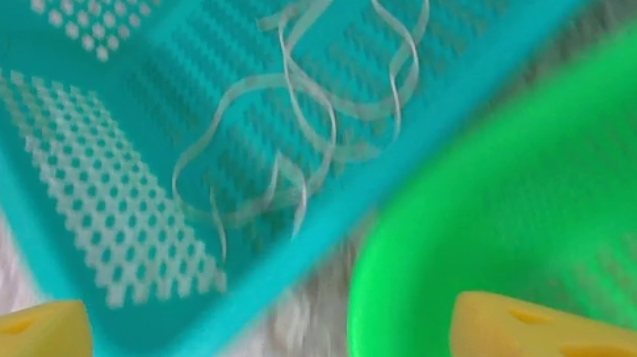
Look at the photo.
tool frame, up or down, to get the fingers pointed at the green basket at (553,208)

down

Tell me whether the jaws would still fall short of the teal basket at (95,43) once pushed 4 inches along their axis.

yes

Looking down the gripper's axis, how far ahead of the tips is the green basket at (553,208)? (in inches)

3.4 inches

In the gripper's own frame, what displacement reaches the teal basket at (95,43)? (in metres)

left: 0.115 metres, down: 0.025 metres, forward: 0.269 metres

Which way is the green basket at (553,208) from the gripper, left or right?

right

